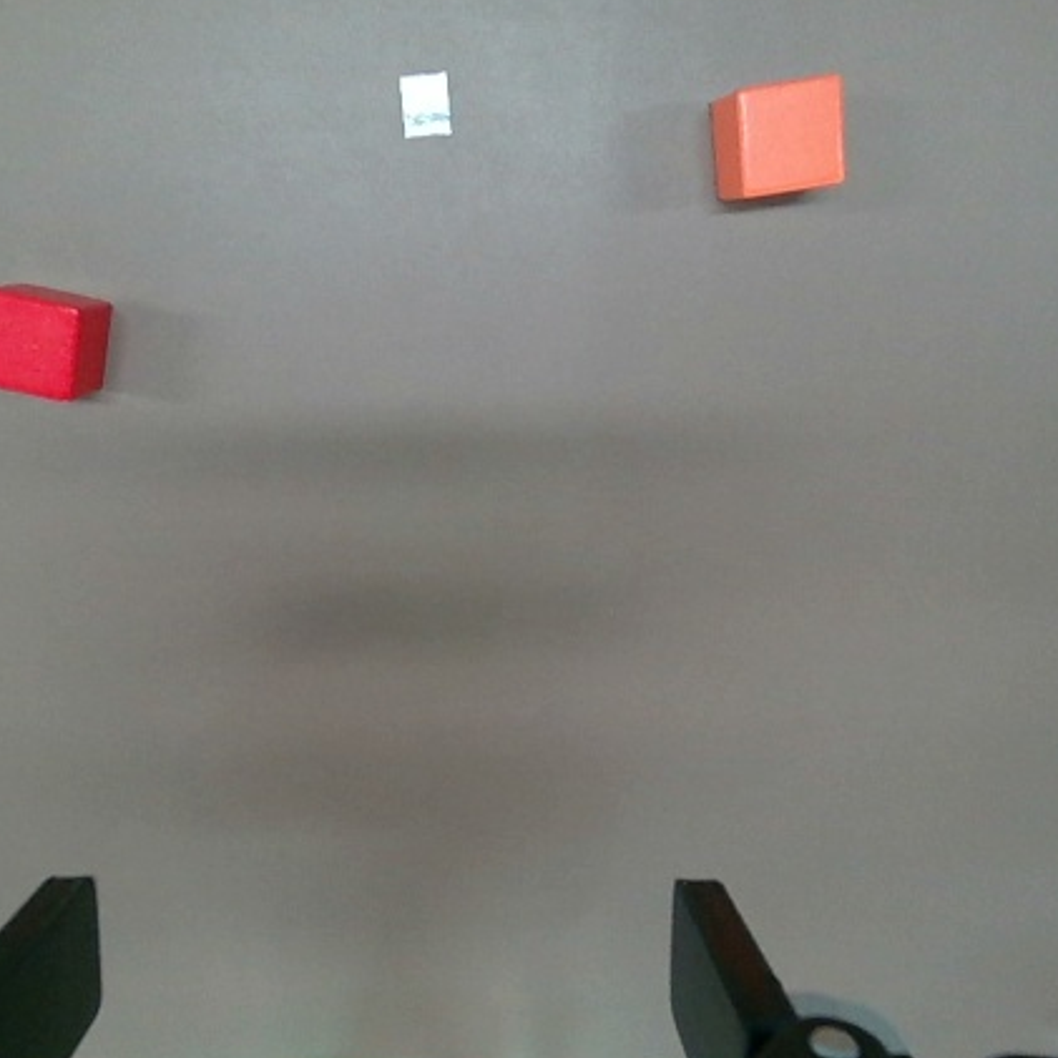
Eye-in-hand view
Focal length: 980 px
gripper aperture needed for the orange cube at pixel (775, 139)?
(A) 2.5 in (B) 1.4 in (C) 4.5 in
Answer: (A) 2.5 in
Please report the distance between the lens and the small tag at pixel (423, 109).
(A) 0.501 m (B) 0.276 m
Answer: (A) 0.501 m
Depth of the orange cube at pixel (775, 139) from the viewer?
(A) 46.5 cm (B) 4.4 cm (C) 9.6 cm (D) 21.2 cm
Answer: (A) 46.5 cm
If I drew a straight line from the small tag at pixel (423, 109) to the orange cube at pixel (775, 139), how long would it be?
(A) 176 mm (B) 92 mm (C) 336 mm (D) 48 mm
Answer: (A) 176 mm
